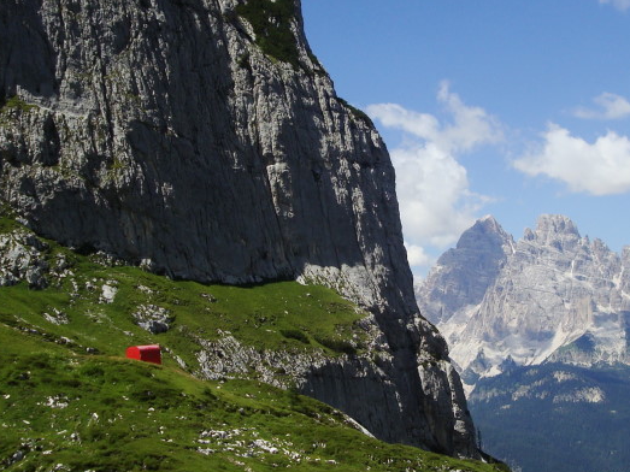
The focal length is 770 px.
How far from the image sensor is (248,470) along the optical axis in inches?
2384

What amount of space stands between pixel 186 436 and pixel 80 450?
10.1 m

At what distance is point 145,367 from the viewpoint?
8014 cm

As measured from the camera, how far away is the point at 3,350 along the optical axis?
7416cm

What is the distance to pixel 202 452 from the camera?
63.1 m

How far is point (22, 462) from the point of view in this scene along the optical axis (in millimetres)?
55424

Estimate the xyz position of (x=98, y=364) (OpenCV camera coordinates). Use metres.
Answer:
(-21.08, 12.58, 76.41)

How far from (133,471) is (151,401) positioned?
16.1 meters

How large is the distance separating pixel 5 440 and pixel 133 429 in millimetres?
10134

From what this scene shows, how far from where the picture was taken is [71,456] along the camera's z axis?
56.6 m

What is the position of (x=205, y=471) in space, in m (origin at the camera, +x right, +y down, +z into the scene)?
(-8.16, 17.67, 58.03)

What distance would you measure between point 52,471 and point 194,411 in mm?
19498

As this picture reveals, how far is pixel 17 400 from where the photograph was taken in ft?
213

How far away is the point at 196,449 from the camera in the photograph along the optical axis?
6327 cm

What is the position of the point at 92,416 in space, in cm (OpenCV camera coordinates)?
(-1839, 1497, 6476)

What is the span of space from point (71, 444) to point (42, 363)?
15.8m

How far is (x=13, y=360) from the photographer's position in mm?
72306
